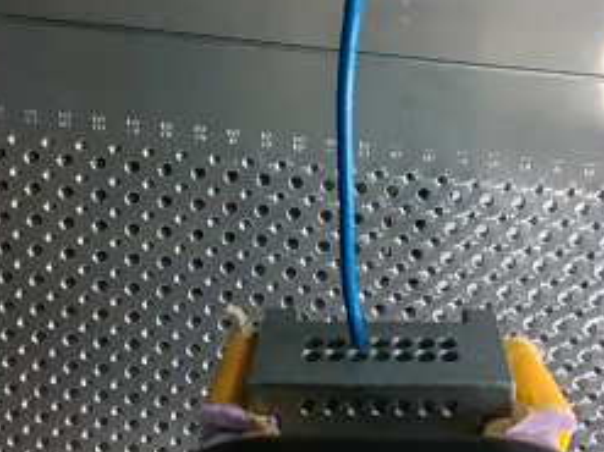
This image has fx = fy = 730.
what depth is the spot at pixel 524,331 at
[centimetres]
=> Its depth is about 47.3 cm.
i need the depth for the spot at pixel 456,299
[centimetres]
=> Its depth is about 47.2 cm.
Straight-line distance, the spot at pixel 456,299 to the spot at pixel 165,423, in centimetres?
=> I'd say 21.8 cm.
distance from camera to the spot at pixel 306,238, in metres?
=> Depth: 0.467 m.
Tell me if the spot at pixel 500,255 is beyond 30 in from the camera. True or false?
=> False
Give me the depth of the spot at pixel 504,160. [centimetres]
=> 44.3 cm or so.
